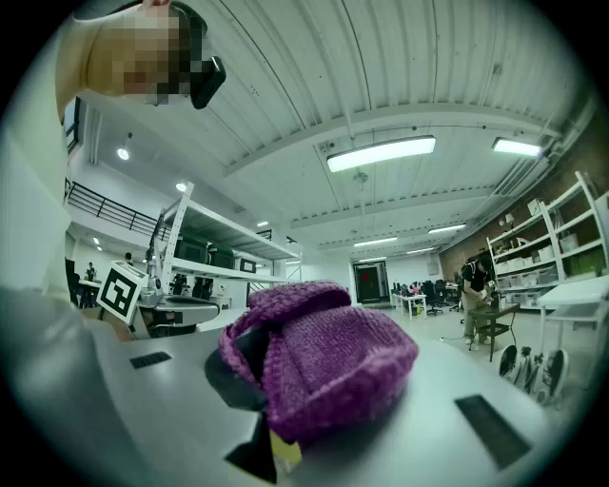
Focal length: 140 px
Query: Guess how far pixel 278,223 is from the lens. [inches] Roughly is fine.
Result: Depth: 119 inches.
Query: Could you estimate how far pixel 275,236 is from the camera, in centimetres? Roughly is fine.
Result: Close to 300 centimetres.
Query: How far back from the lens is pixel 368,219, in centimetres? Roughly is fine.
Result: Looks like 345 centimetres.
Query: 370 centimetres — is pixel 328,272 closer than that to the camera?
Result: Nope.
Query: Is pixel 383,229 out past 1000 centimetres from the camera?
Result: Nope.
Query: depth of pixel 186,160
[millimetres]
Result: Estimated at 1359 millimetres.
